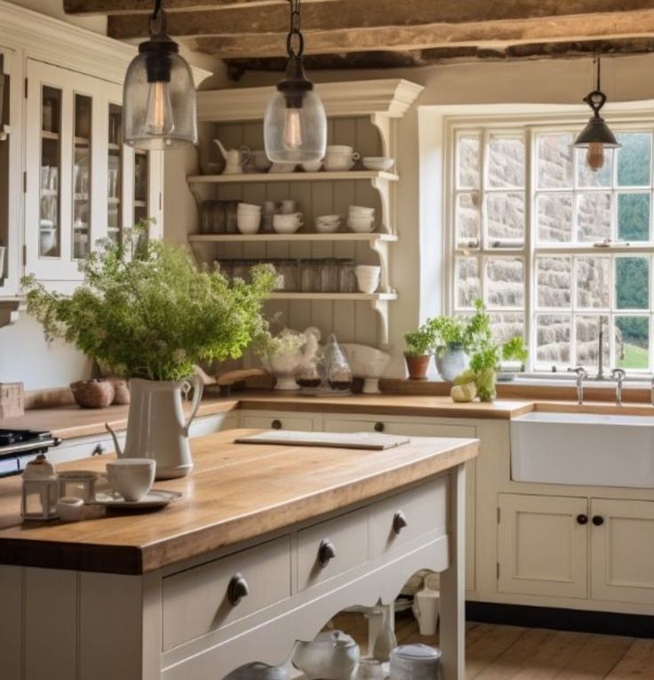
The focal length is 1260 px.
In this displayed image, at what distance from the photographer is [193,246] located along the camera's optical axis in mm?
6605

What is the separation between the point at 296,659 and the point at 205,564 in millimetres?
1648

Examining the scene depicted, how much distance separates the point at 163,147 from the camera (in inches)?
127

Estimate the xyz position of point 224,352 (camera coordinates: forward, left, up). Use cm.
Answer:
(335, 27, -3)

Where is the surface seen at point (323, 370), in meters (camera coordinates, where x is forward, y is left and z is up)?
(6.36, 0.02, -0.15)

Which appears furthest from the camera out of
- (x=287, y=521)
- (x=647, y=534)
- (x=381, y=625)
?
(x=647, y=534)

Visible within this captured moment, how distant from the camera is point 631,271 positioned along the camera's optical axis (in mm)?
6441

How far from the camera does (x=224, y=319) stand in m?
3.26

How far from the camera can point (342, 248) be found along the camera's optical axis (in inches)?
257

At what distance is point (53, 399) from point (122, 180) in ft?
3.26

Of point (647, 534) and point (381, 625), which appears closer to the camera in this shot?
point (381, 625)

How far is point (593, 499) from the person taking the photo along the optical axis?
18.0 ft

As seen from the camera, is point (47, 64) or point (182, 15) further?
point (182, 15)

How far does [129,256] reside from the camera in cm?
552

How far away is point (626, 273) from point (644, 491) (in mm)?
1452

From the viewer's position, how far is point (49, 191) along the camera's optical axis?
497cm

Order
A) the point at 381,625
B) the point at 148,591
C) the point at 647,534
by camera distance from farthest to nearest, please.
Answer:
the point at 647,534 > the point at 381,625 > the point at 148,591

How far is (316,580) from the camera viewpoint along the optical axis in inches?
122

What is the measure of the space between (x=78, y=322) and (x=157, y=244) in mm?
316

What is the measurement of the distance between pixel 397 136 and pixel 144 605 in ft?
14.5

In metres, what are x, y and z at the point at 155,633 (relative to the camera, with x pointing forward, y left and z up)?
(2.38, 0.33, -0.55)

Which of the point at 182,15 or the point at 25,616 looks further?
the point at 182,15

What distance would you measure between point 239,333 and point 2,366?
218 centimetres
